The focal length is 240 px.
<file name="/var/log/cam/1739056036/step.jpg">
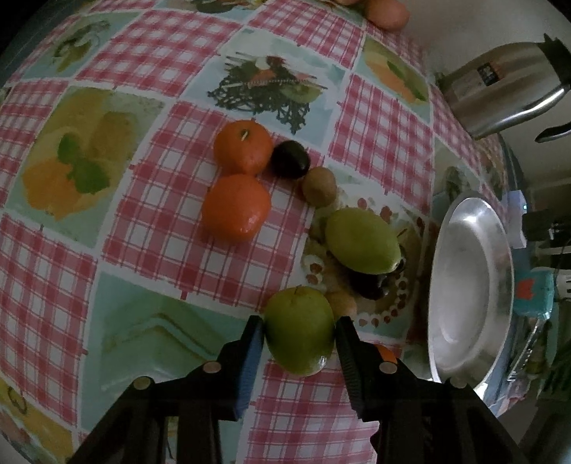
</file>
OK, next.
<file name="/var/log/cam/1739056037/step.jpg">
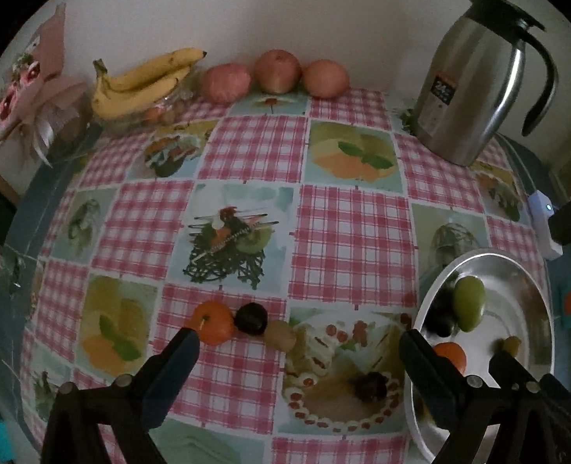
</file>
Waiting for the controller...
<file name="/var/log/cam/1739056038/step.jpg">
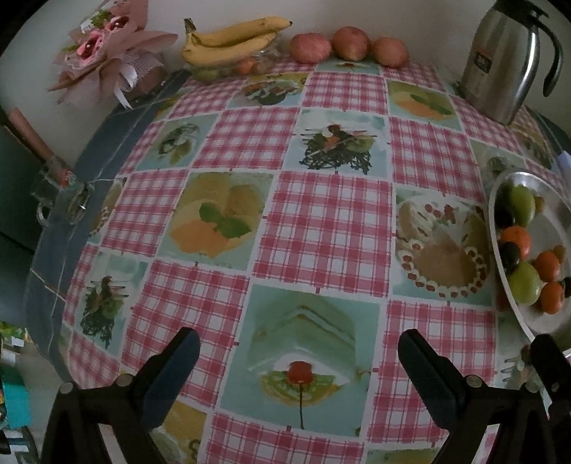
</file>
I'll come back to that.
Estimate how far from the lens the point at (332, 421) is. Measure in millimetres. 141 mm
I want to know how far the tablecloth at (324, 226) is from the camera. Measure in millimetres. 227 mm
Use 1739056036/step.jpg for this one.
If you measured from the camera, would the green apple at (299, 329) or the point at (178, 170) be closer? The green apple at (299, 329)
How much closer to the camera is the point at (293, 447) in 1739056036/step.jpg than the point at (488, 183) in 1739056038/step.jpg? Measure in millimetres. 95 mm
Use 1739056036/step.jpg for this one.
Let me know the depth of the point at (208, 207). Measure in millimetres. 117 mm
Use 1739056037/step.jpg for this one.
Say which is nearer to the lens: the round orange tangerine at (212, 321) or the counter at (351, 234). The round orange tangerine
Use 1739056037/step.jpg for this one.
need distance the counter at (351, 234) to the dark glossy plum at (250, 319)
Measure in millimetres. 124 mm
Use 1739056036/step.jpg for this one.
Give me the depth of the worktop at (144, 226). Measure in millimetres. 129 mm
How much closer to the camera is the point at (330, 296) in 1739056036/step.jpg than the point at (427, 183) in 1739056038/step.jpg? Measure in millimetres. 82 mm
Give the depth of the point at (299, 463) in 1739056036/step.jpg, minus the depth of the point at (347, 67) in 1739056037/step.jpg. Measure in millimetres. -216 mm
